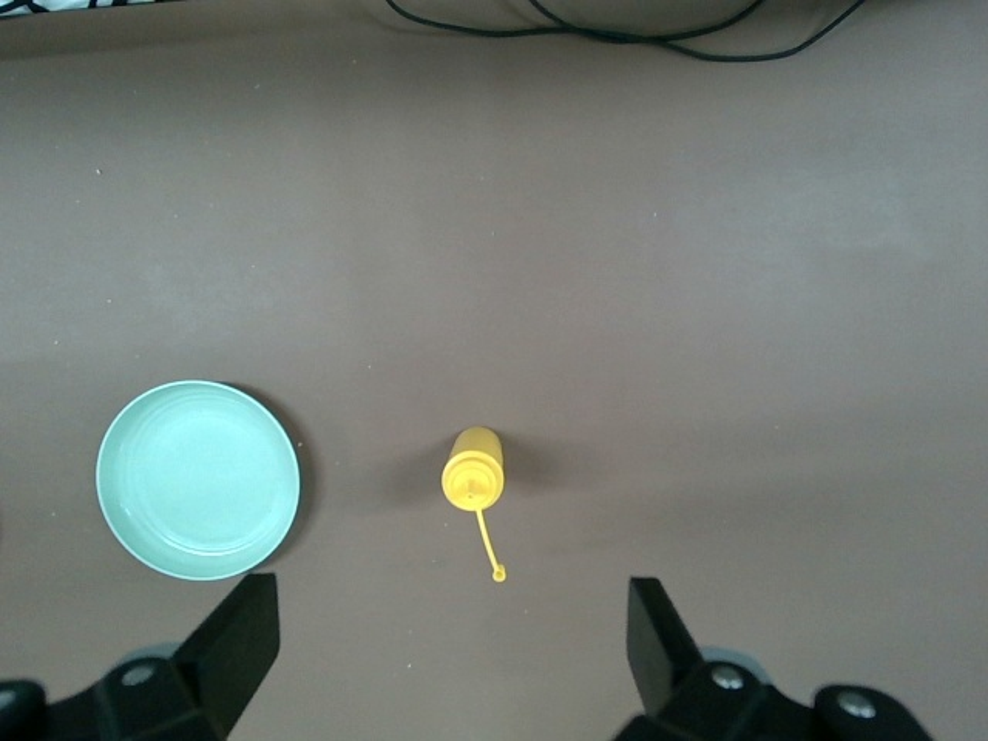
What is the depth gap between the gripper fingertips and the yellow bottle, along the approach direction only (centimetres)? Close to 28.4cm.
